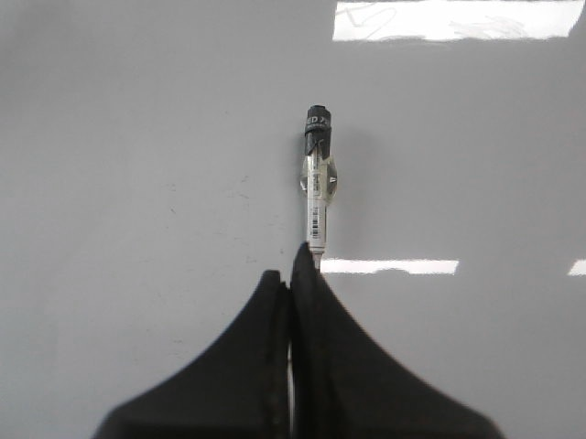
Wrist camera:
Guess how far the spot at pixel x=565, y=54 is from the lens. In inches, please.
About 15.6in.
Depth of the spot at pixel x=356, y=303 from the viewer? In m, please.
About 0.346m.
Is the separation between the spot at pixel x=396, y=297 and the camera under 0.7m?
Yep.
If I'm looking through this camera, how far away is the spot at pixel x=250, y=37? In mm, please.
About 392mm.
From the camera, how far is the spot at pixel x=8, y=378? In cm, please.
About 32.6cm.
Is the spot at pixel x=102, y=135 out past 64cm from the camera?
Nope.
